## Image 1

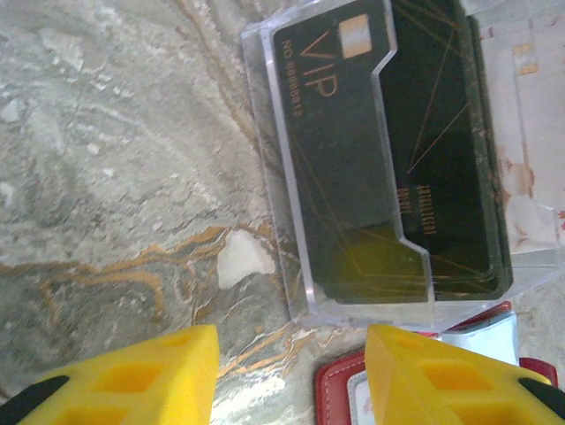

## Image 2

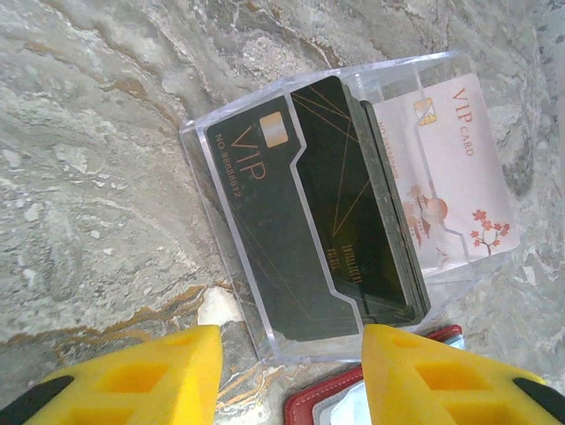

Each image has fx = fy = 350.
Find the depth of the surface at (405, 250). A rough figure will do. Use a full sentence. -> The photo places the surface at (405, 250) at a depth of 5 inches.
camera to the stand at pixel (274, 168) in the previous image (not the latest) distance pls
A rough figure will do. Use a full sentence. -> The stand at pixel (274, 168) in the previous image (not the latest) is at a depth of 5 inches.
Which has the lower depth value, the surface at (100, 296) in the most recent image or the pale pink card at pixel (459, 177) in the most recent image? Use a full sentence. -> Checking the surface at (100, 296) in the most recent image against the pale pink card at pixel (459, 177) in the most recent image, the one with less depth is the surface at (100, 296) in the most recent image.
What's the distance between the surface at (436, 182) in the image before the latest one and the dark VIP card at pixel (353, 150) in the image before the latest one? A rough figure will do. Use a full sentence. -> The distance separating the surface at (436, 182) in the image before the latest one and the dark VIP card at pixel (353, 150) in the image before the latest one is roughly 1 inch.
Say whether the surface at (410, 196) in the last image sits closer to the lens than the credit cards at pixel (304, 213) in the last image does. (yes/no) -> no
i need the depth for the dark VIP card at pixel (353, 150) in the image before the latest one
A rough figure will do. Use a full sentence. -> The depth at the dark VIP card at pixel (353, 150) in the image before the latest one is 4 inches.
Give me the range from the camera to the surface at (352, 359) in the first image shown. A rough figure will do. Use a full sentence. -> From where the picture was taken, the surface at (352, 359) in the first image shown is about 5 inches away.
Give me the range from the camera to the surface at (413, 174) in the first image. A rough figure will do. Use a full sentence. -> Along the camera's viewing axis, the surface at (413, 174) in the first image is 4 inches out.
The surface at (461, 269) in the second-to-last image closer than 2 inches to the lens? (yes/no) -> no
